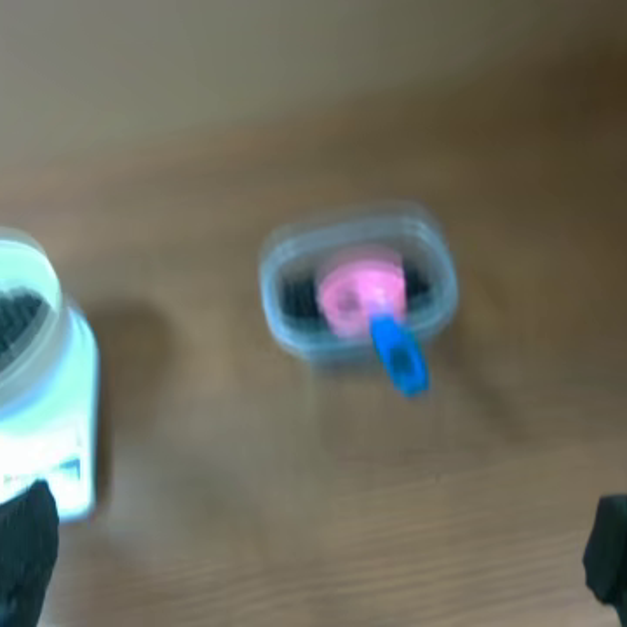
How far is the blue handle from the end of the gripper fingers? Give it in inches.
Answer:
12.9 inches
